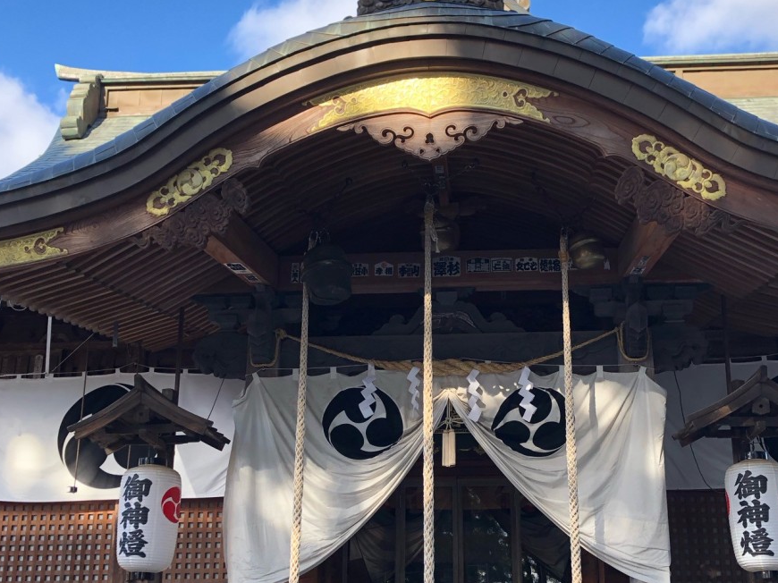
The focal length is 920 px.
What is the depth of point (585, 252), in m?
7.680
